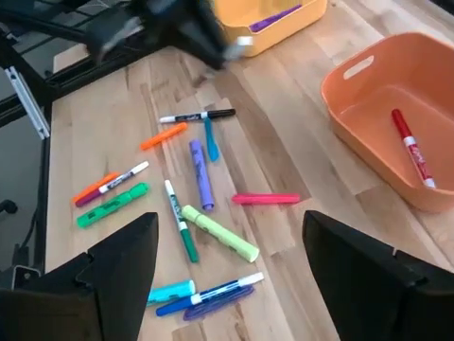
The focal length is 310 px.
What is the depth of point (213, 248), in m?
0.395
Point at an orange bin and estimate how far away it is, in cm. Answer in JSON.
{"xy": [410, 75], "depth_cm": 40.1}
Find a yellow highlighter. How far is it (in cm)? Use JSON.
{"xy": [247, 250], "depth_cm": 36.6}
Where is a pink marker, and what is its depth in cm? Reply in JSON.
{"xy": [244, 199], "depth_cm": 40.6}
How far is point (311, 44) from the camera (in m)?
0.529
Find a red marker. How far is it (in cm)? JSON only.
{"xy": [398, 117], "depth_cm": 39.7}
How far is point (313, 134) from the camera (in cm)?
43.5
